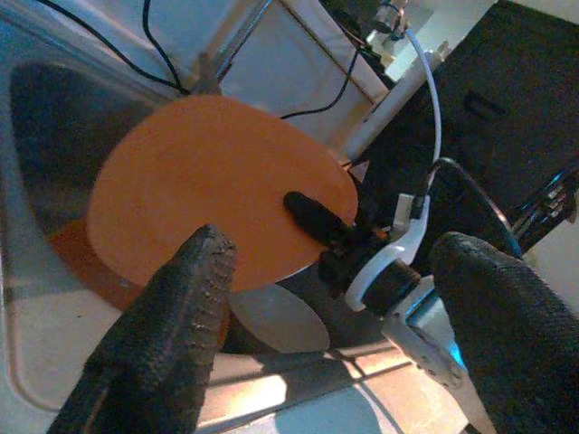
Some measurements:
**What's the camera depth reading for the point at (314, 98)? Round it.**
71 cm

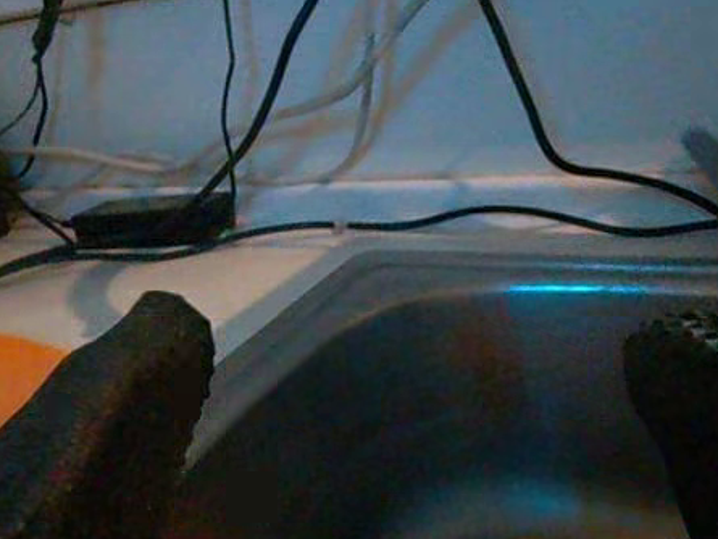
**What's the camera depth reading for the point at (547, 302)? Round it.**
39 cm

